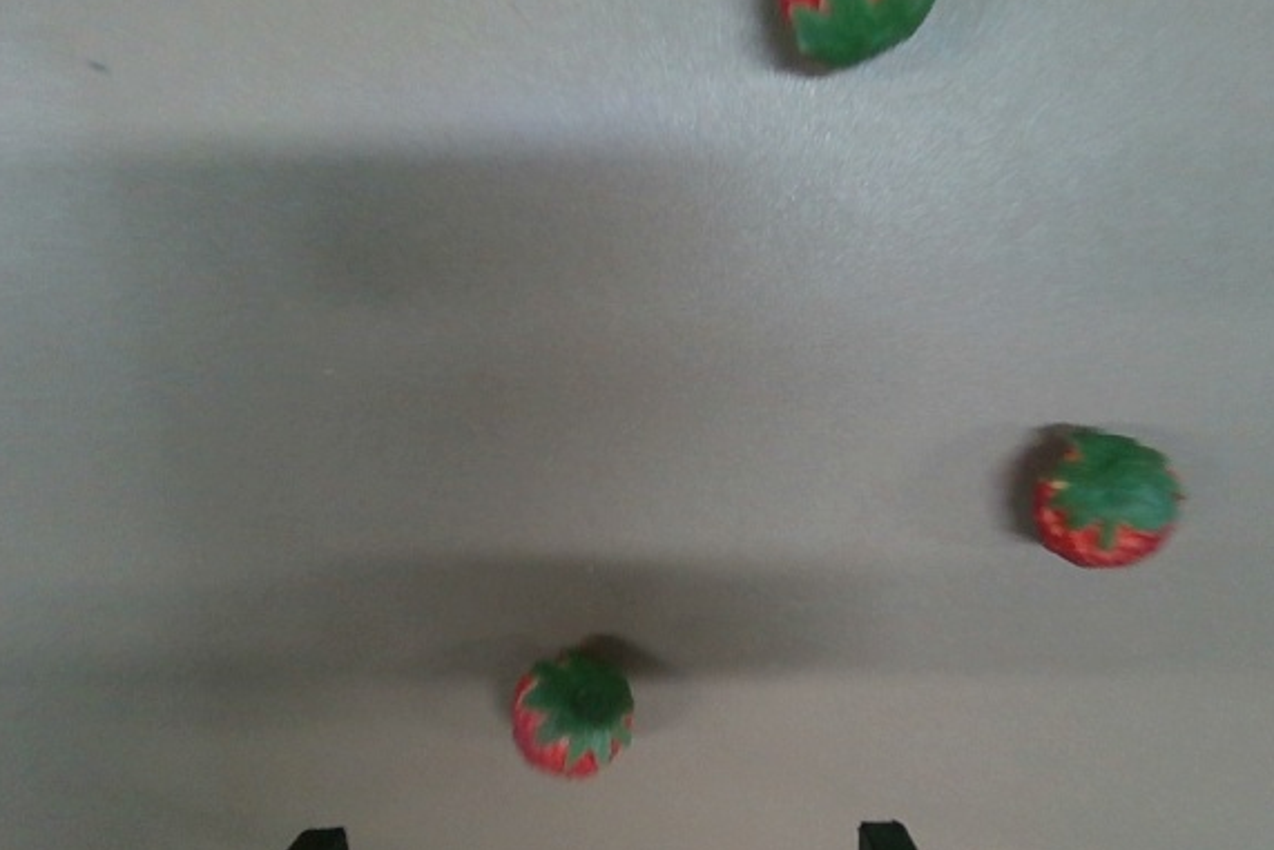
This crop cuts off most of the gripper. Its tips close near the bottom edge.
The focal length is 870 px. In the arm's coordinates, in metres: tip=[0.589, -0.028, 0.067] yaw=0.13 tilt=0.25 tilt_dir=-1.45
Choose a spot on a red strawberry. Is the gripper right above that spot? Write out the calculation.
Red strawberry: pixel (844, 27)
Spot straight below the gripper: (622, 642)
Gap right in the image ≈ 0.047 m
Gap up in the image ≈ 0.144 m
Image right, in the arm's axes = (cos(yaw), sin(yaw)) = (cos(0.13), sin(0.13)) = (0.992, 0.130)
Image up, in the arm's axes = (-sin(yaw), cos(yaw)) = (-0.130, 0.992)
Move = gap right * image right + gap up * image up = 0.047 * (0.992, 0.130) + 0.144 * (-0.130, 0.992) = (0.028, 0.149) m
New position = tip + move = (0.589, -0.028) + (0.028, 0.149) = (0.617, 0.121) m
Length of the move = sqrt(0.028^2 + 0.149^2) = 0.152 m
Lined up (within 0.02 m)? 0.152 >= 0.02, so no
